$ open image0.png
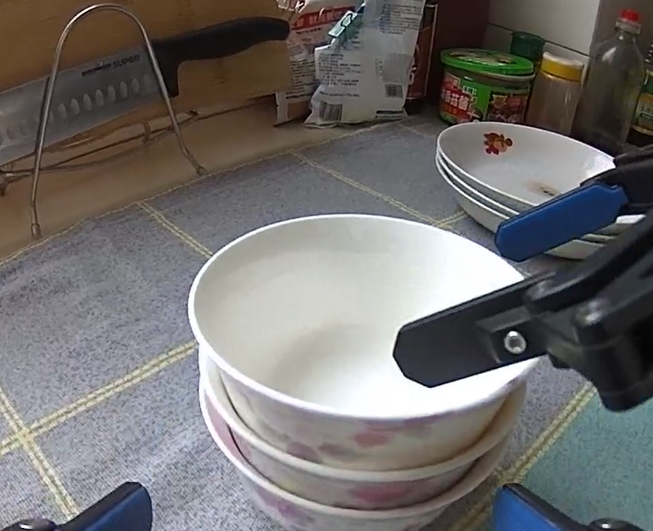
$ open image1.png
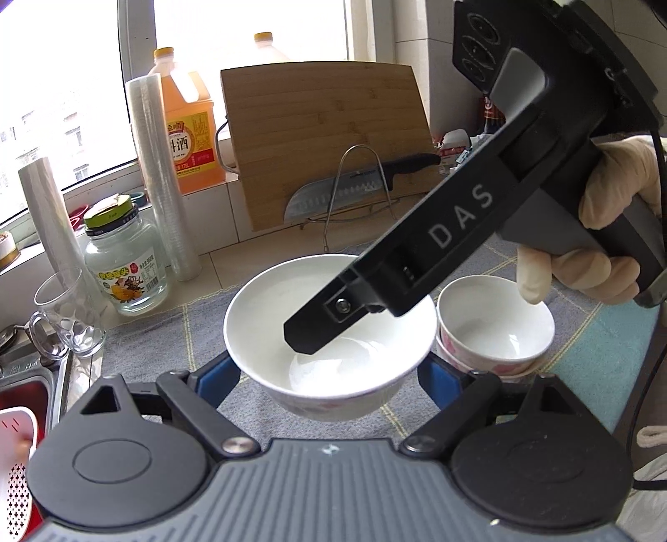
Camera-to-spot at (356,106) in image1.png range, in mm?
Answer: 446 mm
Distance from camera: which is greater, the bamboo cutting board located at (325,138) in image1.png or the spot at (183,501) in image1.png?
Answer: the bamboo cutting board located at (325,138) in image1.png
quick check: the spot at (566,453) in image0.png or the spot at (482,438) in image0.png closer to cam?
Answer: the spot at (482,438) in image0.png
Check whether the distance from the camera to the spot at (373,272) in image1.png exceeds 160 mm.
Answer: no
